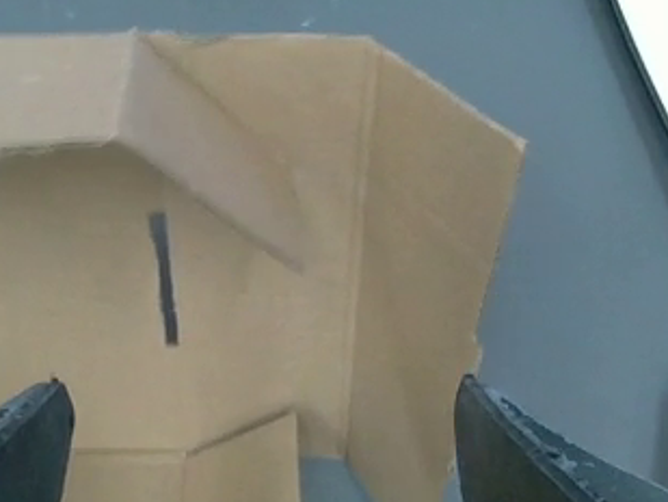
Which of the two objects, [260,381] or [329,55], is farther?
[260,381]

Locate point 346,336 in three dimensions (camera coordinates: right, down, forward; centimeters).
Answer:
(0.4, 3.0, 30.1)

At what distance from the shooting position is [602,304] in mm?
371

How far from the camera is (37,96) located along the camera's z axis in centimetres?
19.5

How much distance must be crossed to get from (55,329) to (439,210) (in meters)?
0.145

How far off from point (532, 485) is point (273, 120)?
0.155 metres

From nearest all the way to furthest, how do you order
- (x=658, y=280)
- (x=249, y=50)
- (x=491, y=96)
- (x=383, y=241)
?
(x=249, y=50), (x=383, y=241), (x=658, y=280), (x=491, y=96)

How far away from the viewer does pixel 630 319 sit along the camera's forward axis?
36.9cm

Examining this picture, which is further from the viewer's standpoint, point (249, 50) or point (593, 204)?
point (593, 204)

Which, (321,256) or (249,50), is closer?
(249,50)

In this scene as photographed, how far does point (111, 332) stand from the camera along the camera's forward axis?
0.295 metres

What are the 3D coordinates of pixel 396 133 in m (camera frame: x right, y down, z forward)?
(0.017, -0.032, 0.236)

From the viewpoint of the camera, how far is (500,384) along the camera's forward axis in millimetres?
356

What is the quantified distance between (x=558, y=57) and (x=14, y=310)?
0.916ft

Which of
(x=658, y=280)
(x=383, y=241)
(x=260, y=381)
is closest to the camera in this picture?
(x=383, y=241)

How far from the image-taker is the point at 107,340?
297mm

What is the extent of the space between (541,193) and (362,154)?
16.2 cm

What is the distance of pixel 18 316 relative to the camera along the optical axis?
0.939ft

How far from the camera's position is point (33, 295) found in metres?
0.281

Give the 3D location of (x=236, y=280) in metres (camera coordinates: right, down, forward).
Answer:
(-0.033, 0.010, 0.286)

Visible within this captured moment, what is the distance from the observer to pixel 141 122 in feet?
0.642

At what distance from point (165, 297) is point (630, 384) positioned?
198mm

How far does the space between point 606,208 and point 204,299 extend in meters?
0.197
